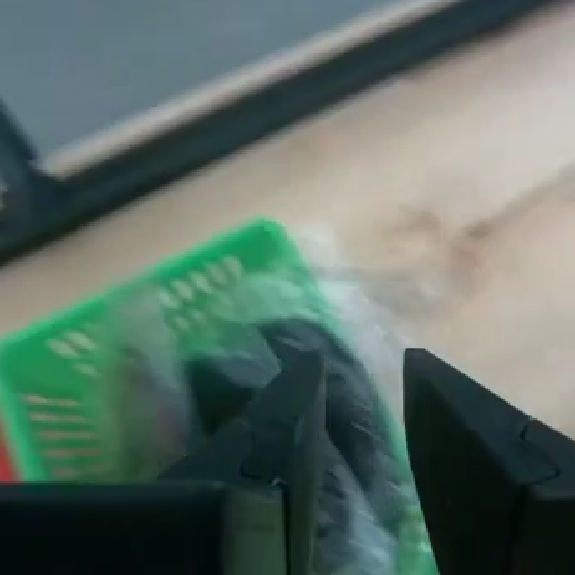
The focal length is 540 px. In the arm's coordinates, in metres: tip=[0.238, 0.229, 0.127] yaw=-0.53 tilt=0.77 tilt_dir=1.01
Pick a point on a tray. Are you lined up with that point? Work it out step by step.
Tray: at (77, 383)
Where the gripper would land, going straight down: (346, 428)
Error right in the image ≈ -0.106 m
Error up in the image ≈ 0.023 m
Image right, in the arm's axes = (cos(yaw), sin(yaw)) = (cos(-0.53), sin(-0.53)) = (0.863, -0.506)
Image up, in the arm's axes = (-sin(yaw), cos(yaw)) = (0.506, 0.863)
Move = error right * image right + error up * image up = -0.106 * (0.863, -0.506) + 0.023 * (0.506, 0.863) = (-0.080, 0.073) m
Goal = tip + move = (0.238, 0.229) + (-0.080, 0.073) = (0.158, 0.302) m
Length of the move = sqrt((-0.080)^2 + 0.073^2) = 0.108 m
Lined up (within 0.02 m)? 0.108 >= 0.02, so no
